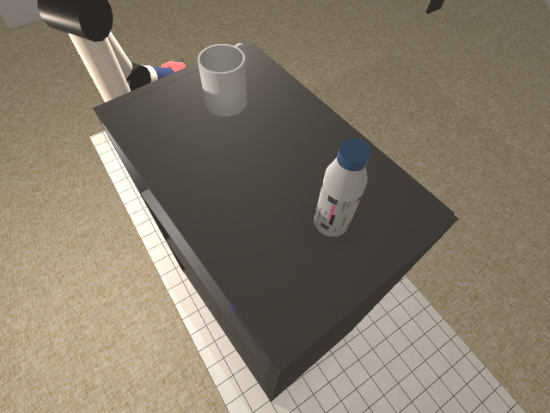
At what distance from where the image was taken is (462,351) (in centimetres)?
100.0

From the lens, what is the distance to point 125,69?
2.357ft

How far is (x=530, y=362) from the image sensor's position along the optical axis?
1707 millimetres

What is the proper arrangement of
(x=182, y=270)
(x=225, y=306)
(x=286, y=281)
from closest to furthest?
(x=286, y=281), (x=225, y=306), (x=182, y=270)

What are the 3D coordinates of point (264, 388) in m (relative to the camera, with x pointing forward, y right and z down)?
(0.923, -0.028, 0.478)

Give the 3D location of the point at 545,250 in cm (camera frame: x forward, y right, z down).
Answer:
(202.4, 155.9, 25.5)

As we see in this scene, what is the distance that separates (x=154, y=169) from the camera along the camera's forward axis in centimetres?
48.4

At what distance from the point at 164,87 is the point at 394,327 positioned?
2.919 feet

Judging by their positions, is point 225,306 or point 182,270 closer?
point 225,306

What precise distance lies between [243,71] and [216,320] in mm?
741

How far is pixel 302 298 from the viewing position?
0.395 m

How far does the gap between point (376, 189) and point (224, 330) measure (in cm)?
70.1

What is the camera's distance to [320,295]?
1.303 ft

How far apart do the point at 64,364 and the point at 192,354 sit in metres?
0.593

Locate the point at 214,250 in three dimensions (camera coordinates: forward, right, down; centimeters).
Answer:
(42.3, -7.3, 5.3)

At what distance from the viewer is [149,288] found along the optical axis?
6.078 ft

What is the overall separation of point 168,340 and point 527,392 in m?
1.718

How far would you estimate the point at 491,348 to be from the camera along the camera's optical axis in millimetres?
1736

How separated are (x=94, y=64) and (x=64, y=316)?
1582 mm

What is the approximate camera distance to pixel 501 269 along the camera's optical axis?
1.957 metres

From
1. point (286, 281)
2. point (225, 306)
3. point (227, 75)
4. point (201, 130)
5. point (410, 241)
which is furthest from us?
point (225, 306)

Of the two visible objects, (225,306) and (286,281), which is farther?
(225,306)
